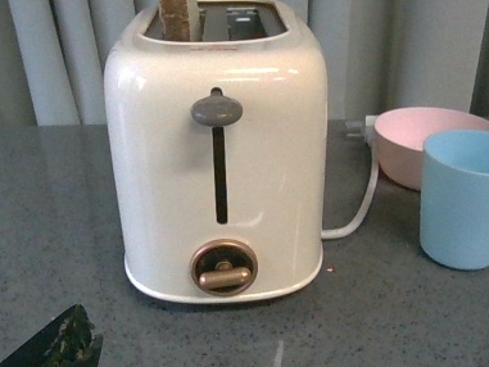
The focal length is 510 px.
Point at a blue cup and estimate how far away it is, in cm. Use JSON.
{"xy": [458, 222], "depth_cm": 34.2}
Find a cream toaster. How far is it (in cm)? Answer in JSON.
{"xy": [216, 118], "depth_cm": 22.9}
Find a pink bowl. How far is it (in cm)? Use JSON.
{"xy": [401, 128], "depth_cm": 52.2}
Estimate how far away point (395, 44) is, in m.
0.617
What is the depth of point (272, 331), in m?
0.311
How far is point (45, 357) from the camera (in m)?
0.080
